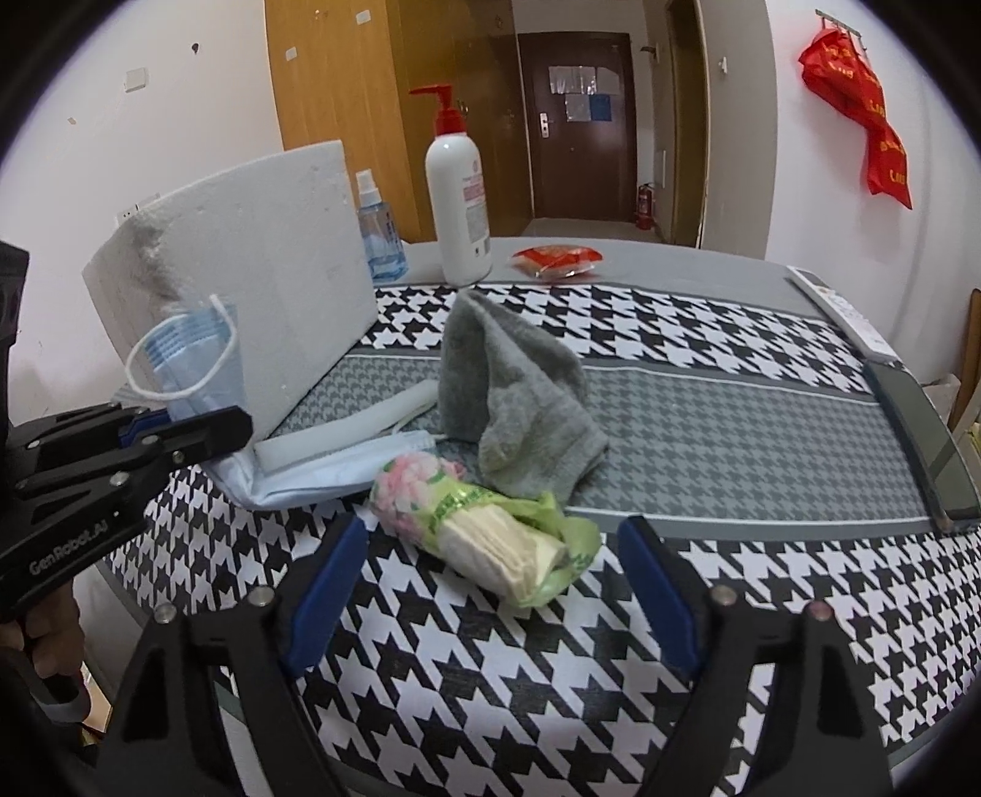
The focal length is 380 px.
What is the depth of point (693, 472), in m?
0.159
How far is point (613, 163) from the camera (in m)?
2.837
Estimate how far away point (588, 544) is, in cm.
11.3
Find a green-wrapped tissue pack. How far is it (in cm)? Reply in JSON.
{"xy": [491, 540], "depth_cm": 10.2}
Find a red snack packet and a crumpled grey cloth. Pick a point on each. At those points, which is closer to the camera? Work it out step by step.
Red snack packet: at (558, 258), depth ≈ 31.6 cm
Crumpled grey cloth: at (515, 393), depth ≈ 13.9 cm
Depths: 13.9 < 31.6
Answer: crumpled grey cloth
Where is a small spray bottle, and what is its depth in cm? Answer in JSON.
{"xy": [381, 240], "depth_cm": 36.3}
